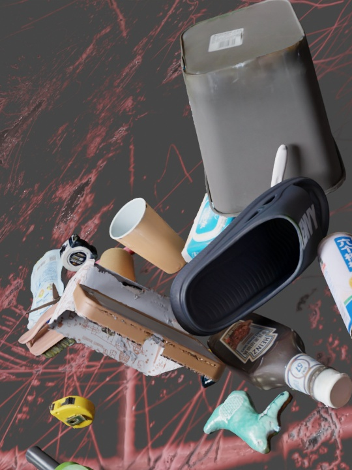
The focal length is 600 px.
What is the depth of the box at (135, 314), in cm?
75.7
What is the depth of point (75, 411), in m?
0.882
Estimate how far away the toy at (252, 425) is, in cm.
67.6
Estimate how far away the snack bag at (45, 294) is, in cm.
125.0
